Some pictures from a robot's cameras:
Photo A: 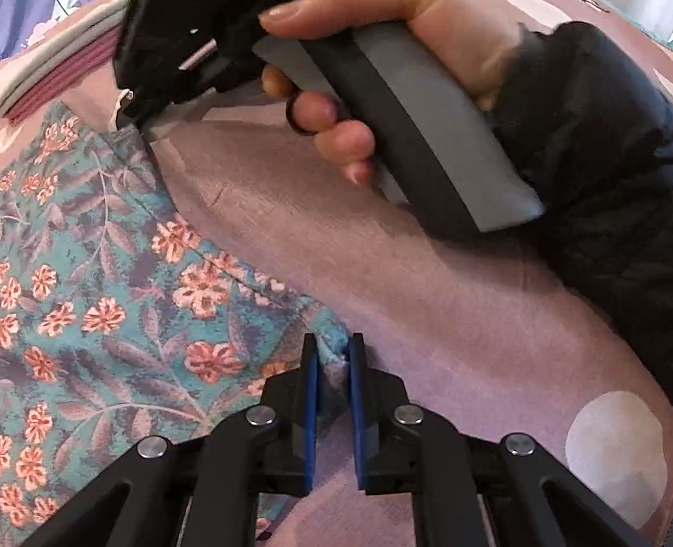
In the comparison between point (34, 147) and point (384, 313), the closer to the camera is point (384, 313).
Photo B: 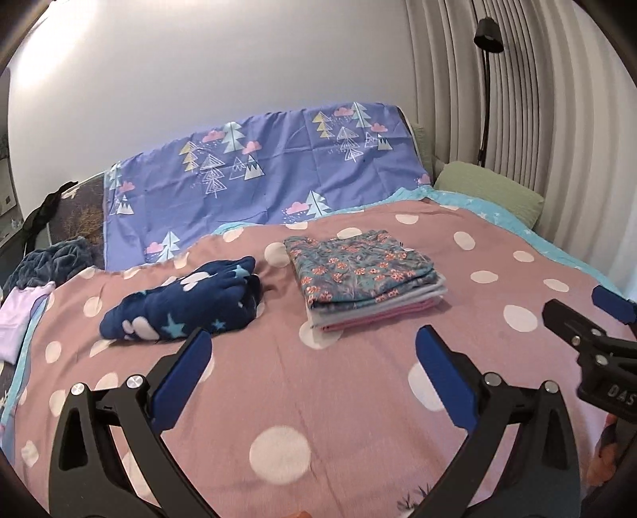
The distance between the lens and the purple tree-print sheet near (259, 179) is 914 mm.
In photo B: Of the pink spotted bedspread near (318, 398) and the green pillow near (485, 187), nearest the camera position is the pink spotted bedspread.
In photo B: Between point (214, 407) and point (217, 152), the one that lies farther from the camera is point (217, 152).
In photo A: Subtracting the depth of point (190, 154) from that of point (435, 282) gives -27 mm.
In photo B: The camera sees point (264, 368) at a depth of 301 mm.
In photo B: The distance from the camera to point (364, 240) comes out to 525 mm.
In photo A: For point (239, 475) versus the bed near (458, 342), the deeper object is the bed near (458, 342).
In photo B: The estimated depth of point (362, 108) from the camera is 989 mm.
